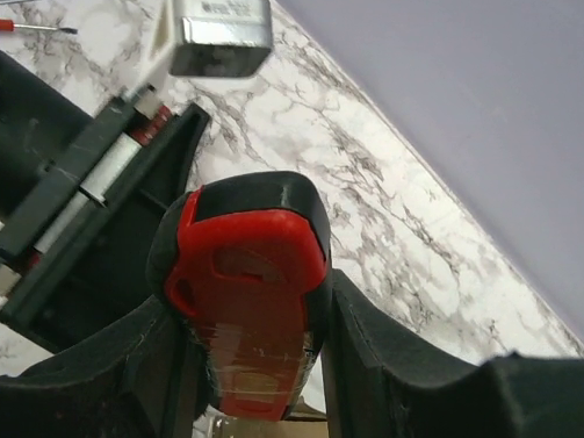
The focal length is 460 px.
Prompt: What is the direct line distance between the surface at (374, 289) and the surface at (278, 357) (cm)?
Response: 38.4

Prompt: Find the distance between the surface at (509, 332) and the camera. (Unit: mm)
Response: 498

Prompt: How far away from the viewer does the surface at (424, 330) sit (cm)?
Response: 47.2

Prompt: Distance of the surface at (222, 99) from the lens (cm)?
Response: 57.7

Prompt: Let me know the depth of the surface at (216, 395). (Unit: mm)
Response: 143

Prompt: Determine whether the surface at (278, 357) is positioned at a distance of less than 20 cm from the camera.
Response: yes

